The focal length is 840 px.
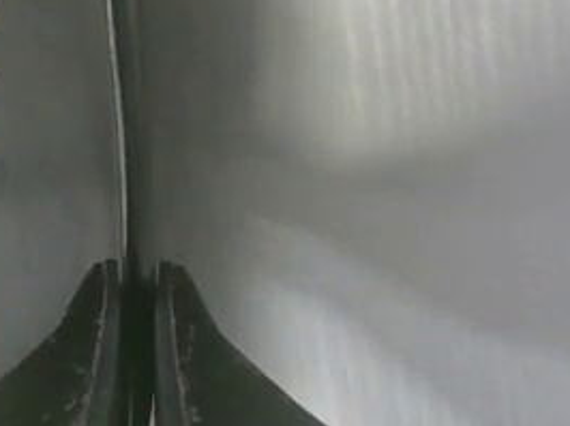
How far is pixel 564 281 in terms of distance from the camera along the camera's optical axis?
12.2 centimetres

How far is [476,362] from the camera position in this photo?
136 millimetres

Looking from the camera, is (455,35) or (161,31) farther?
(161,31)

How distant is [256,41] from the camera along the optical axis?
144 millimetres

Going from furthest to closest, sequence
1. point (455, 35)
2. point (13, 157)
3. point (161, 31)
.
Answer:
point (13, 157) > point (161, 31) > point (455, 35)

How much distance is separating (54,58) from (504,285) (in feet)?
0.297

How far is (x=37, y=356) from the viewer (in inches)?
3.97

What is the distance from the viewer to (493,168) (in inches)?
4.84

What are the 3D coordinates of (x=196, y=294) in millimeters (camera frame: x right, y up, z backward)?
(-14, -13, -133)

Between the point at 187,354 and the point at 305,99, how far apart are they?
54 millimetres

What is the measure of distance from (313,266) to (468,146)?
0.130ft

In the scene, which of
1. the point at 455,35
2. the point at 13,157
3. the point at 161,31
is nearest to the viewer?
the point at 455,35

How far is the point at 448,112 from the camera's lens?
124 millimetres

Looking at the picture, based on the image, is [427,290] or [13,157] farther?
[13,157]

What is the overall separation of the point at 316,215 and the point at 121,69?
0.140 feet

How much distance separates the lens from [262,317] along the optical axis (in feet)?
0.545

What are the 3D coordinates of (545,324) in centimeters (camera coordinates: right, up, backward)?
(3.6, -1.6, -12.6)

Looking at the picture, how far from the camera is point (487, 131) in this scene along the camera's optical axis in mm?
121

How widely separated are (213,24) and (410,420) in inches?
3.03

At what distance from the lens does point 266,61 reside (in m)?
0.144

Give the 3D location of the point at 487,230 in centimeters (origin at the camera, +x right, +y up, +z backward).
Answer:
(2.8, -0.2, -12.7)

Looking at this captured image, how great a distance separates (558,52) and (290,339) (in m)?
0.075
